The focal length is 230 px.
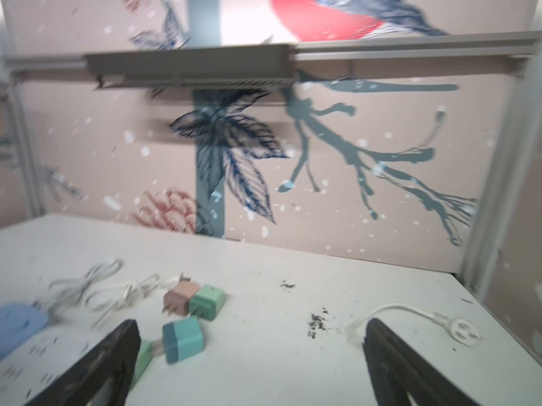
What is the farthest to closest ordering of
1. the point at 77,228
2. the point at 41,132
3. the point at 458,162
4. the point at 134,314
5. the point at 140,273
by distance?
the point at 41,132, the point at 77,228, the point at 458,162, the point at 140,273, the point at 134,314

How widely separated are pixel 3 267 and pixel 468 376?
2.589ft

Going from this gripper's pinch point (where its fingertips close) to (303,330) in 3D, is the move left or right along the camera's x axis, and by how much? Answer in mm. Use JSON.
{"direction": "right", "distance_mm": 55}

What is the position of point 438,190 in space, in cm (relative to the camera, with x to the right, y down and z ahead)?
(35.6, -2.6, 52.2)

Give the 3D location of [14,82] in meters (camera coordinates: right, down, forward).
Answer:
(-0.736, -0.324, 0.586)

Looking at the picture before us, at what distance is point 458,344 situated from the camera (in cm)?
34.7

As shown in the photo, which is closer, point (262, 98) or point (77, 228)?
point (262, 98)

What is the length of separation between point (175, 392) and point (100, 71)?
0.519m

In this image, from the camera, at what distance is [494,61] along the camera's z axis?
0.446 metres

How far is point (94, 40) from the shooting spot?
55.1 centimetres

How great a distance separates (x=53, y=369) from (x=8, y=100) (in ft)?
2.534

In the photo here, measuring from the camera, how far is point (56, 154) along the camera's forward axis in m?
0.651

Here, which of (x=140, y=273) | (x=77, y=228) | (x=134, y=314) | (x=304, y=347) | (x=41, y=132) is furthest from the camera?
(x=41, y=132)

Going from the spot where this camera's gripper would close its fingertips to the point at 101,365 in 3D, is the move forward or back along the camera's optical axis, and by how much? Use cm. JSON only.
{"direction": "back", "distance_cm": 2.7}

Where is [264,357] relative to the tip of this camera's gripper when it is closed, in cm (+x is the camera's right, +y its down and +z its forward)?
(-0.1, 13.7, 20.2)

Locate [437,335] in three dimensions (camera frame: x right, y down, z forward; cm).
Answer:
(24.3, 18.2, 36.1)

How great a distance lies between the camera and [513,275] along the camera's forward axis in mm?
453

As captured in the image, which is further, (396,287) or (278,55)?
(396,287)

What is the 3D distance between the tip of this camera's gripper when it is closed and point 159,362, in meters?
0.260

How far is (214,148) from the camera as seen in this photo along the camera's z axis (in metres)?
0.582

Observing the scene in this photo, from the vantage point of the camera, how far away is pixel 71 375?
0.199ft

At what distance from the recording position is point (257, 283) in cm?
43.6

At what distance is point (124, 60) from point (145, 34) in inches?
8.42

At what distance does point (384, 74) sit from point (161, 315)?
591 mm

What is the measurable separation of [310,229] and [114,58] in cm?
53.6

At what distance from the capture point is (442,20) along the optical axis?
0.445 meters

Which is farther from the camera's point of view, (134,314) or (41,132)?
(41,132)
